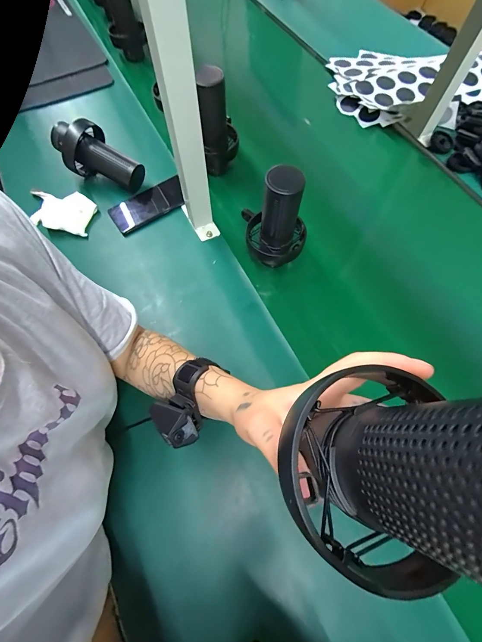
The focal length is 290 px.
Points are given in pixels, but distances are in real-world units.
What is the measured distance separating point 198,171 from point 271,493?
0.483 metres

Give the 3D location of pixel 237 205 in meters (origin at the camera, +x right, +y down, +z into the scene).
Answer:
(-0.006, -0.232, 0.583)

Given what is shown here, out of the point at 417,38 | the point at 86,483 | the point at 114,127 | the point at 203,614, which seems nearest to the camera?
the point at 86,483

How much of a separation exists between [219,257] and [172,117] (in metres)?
0.223

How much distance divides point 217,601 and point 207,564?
0.036m

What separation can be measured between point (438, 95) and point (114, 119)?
77.1cm

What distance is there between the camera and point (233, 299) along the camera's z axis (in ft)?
1.668

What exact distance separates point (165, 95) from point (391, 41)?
0.968 metres

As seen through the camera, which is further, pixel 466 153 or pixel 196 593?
pixel 466 153

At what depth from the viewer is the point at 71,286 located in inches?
11.55

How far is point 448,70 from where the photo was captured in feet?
2.274

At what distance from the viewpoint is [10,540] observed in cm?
18.1

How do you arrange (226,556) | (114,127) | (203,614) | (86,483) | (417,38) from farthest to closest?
(417,38)
(114,127)
(226,556)
(203,614)
(86,483)

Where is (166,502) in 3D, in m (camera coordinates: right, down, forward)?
(-0.100, 0.244, 0.391)

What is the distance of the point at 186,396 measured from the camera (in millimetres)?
310

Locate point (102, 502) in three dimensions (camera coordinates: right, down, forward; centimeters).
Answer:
(-12.9, 16.9, 27.0)

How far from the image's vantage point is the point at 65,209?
55.0 cm

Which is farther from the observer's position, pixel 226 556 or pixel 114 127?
pixel 114 127

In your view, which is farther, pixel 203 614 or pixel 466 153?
pixel 466 153

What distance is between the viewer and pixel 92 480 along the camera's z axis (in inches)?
10.09

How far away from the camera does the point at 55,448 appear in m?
0.237

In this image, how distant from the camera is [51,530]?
204mm

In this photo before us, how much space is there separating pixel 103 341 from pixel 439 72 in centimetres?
96.0
